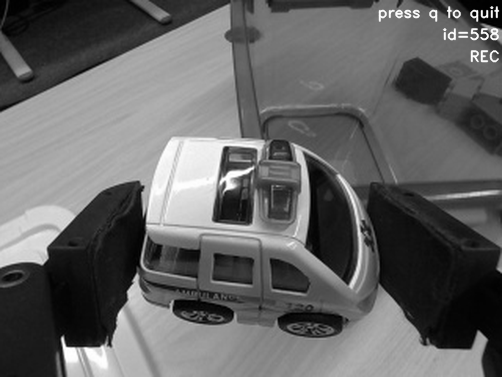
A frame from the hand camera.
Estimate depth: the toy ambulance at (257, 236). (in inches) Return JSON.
{"estimate_in": 3.0}
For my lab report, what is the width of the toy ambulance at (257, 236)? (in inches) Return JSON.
{"estimate_in": 2.2}
